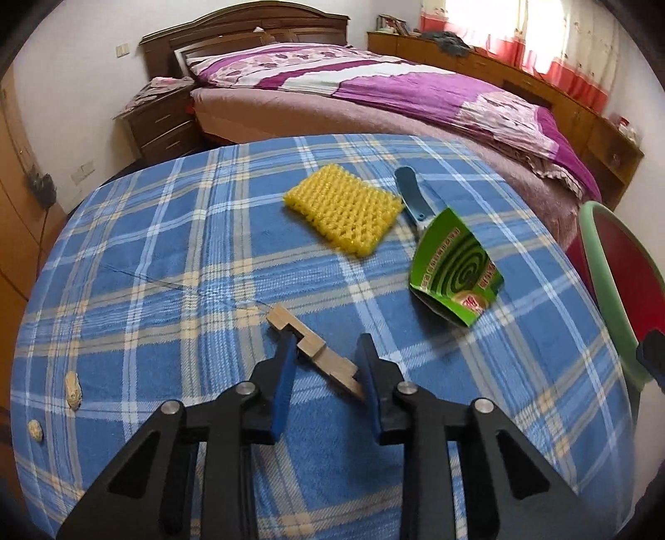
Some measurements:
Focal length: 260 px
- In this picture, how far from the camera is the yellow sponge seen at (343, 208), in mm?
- The yellow sponge seen at (343, 208) lies at roughly 177 mm from the camera.
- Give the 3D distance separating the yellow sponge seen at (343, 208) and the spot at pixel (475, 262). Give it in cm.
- In the real scene, the yellow sponge seen at (343, 208) and the spot at pixel (475, 262) are separated by 9.7 cm, point to point.
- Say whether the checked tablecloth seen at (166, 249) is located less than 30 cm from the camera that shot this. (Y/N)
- Y
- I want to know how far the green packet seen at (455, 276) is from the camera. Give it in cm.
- From the lens, the green packet seen at (455, 276) is about 14.5 cm away.
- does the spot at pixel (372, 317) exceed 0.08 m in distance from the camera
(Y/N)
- Y
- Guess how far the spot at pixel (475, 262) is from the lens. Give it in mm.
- From the lens, the spot at pixel (475, 262) is about 140 mm away.
